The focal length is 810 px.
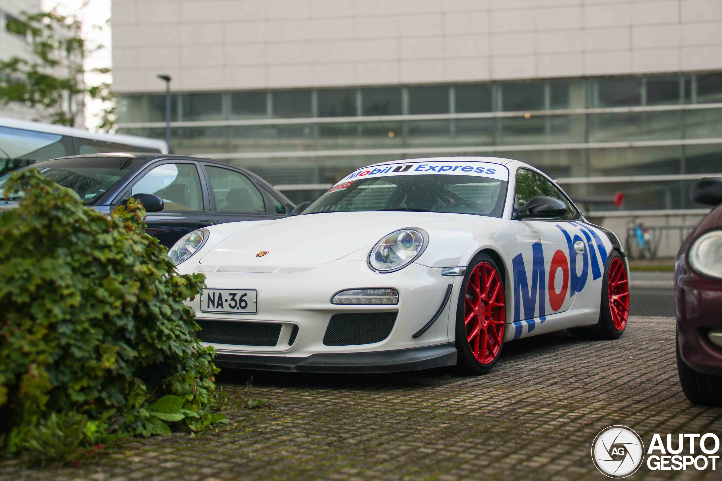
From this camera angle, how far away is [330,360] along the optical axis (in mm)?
4090

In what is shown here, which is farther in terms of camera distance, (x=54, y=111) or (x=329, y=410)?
(x=54, y=111)

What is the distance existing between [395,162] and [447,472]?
11.4ft

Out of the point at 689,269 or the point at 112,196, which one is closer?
the point at 689,269

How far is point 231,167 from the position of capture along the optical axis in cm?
712

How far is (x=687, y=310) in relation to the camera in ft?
10.9

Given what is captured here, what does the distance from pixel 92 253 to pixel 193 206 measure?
3.68 m

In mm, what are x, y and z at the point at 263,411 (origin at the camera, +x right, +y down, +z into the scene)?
(-434, 765, 3630)

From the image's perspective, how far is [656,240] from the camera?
23598mm

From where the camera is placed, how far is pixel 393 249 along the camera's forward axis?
429 centimetres

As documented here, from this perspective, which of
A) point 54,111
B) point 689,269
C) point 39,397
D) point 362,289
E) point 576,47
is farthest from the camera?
point 54,111

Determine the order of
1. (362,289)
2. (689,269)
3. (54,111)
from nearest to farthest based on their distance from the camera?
(689,269), (362,289), (54,111)

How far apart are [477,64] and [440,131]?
233 cm

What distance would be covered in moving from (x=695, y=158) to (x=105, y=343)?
77.2 feet

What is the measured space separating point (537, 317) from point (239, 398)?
219 cm

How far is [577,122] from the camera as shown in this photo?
2393cm

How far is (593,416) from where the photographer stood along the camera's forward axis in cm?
351

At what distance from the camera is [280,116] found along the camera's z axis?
2516 cm

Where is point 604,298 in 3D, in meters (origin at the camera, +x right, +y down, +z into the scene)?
(1.84, 0.44, 6.13)

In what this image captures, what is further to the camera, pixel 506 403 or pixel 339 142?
pixel 339 142

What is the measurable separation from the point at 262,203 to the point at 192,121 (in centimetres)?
1915

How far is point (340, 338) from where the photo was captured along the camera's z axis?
4117 mm

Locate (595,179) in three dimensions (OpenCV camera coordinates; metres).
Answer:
(6.87, -1.78, 23.74)
